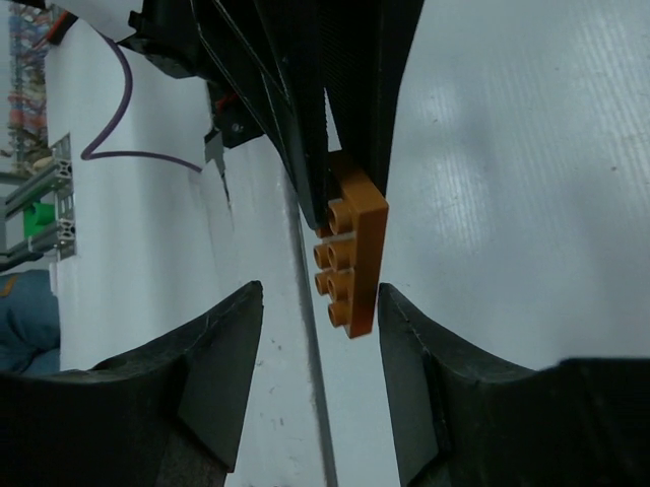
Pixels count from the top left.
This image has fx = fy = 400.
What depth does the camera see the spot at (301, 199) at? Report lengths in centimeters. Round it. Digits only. 13
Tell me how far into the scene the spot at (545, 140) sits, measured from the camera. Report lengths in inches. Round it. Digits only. 12
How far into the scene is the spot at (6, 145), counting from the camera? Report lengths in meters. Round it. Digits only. 1.70
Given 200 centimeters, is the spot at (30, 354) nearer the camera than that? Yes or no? Yes
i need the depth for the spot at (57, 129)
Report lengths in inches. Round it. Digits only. 32
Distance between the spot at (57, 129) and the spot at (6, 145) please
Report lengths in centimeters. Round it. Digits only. 123
